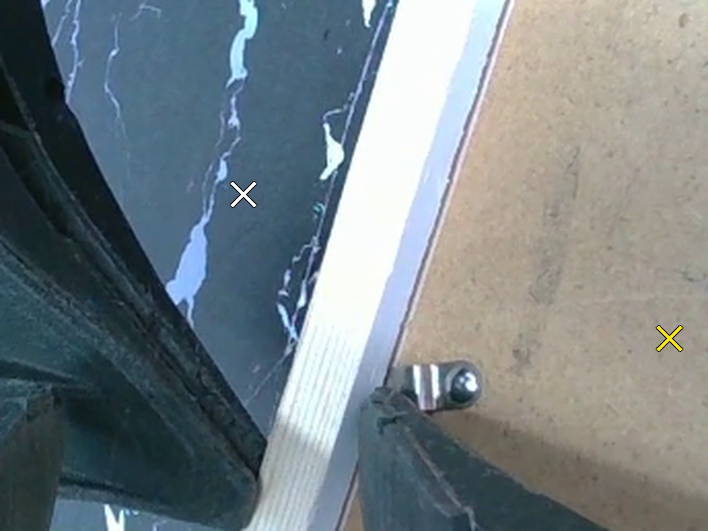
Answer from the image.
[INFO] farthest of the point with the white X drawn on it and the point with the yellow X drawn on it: The point with the white X drawn on it.
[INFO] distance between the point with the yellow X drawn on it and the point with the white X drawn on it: 105 mm.
